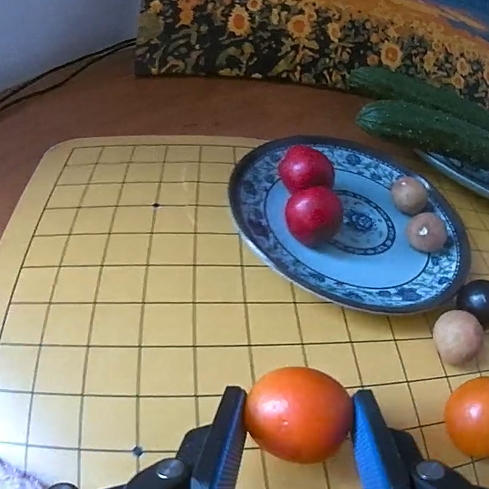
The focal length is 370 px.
After rotating the image 180 degrees, is the orange at x=299, y=412 on the right or left of the tan ball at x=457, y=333?
right
Of right or left, which half of the picture lacks the tan ball?
left
Rebuilding this photo as paper cutout layers, should the tan ball be placed behind the orange at x=299, y=412?
yes
Which half of the photo could you skip when looking for the part of the blue-patterned plate at x=369, y=268, right or left?
left
Is it false that the yellow gridded board at x=123, y=303 sits right of the photo's centre?
yes
If we cropped this photo down to only its left half, would the part of the blue-patterned plate at x=369, y=268 still be in it?
no
